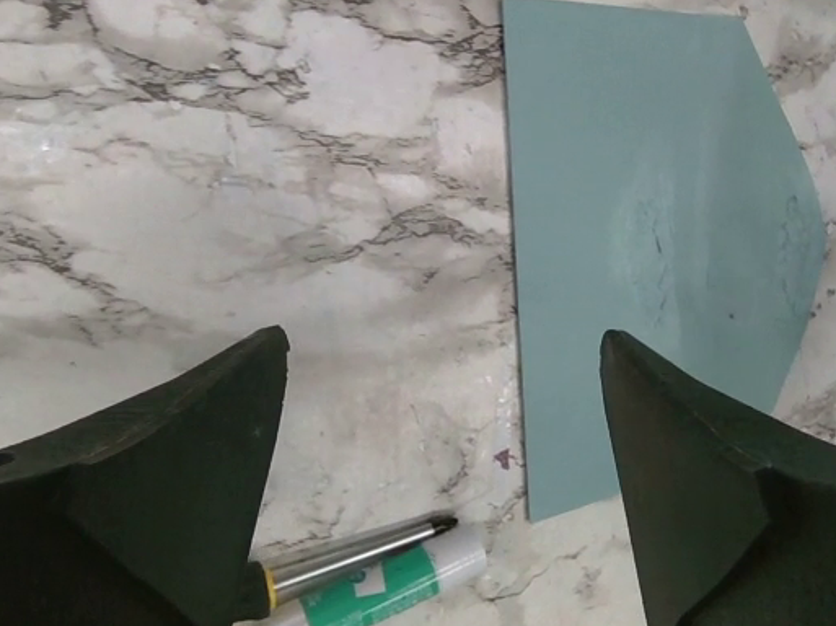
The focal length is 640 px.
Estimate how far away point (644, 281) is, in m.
0.296
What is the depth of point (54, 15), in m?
0.185
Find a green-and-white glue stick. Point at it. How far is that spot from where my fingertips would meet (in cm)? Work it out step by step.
Where the fingertips would meet: at (442, 345), depth ~ 14.9 cm
Green-and-white glue stick: at (445, 561), depth ~ 23.9 cm
Ahead = object depth - fingertip depth = 23.9 - 14.9 = 9.0 cm
Right of the fingertips ~ -0.3 cm
Down from the fingertips ~ 9.3 cm
Total distance = sqrt(ahead**2 + right**2 + down**2) = sqrt(9.0**2 + (-0.3)**2 + 9.3**2) = 12.9 cm
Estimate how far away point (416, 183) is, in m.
0.242
